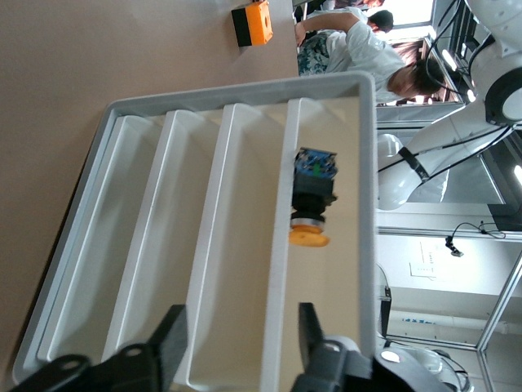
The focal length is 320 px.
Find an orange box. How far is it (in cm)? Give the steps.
Pixel: (250, 23)
Endpoints: (235, 28), (270, 21)
Span in pixels = sqrt((270 - 235)^2 + (28 - 21)^2) = 36 px
Physical span ≈ 8.1 cm
Distance from the camera = focal length * physical span / span in pixels = 320 * 8.1 / 36 = 72.0 cm
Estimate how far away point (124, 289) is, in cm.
26.2
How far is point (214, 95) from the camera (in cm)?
30.7
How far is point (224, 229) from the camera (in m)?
0.287
